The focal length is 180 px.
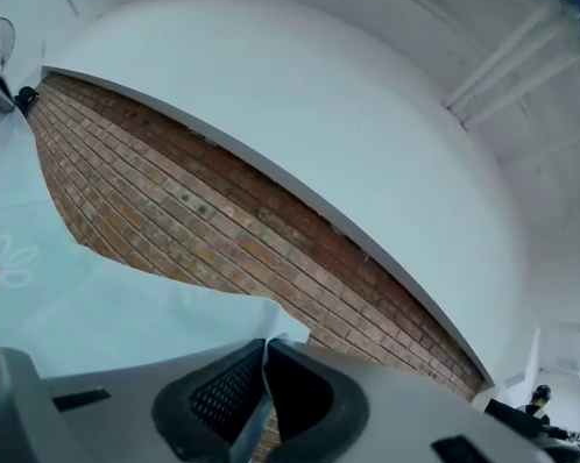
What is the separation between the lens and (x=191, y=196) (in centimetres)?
57.7

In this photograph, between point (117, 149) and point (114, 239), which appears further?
point (117, 149)

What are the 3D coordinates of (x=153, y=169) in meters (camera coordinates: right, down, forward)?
(-0.528, -0.262, 0.564)

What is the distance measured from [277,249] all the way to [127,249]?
0.56m

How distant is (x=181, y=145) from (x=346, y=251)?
78.1 cm

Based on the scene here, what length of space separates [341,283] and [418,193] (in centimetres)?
47.2

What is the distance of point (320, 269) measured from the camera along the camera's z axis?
626mm

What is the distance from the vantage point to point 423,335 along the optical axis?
67.9cm

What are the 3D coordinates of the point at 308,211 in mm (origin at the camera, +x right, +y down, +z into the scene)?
(68, -76, 661)

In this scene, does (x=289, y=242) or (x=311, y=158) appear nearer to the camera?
(x=311, y=158)

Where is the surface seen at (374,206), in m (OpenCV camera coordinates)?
(0.281, -0.086, 0.569)

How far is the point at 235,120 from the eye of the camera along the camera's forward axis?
526mm

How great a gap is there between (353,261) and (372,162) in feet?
1.22

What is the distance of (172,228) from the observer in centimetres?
53.8

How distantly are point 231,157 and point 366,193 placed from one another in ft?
1.66

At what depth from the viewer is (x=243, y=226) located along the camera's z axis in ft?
1.96

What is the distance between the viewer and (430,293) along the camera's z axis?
567 millimetres

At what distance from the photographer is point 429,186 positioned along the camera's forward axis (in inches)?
26.08

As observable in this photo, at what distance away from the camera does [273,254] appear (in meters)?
0.60

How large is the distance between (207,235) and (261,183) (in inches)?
10.74
